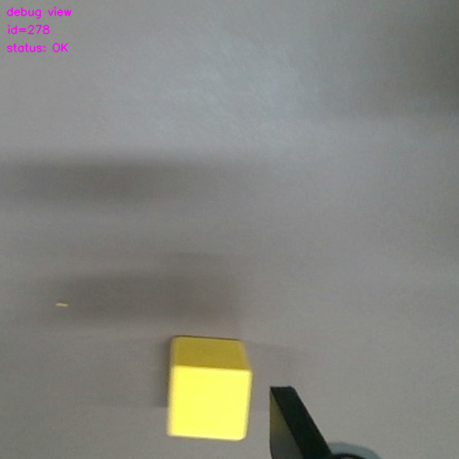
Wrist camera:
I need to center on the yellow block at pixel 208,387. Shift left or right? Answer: Right
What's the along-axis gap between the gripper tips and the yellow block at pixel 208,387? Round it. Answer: Approx. 0.14 m
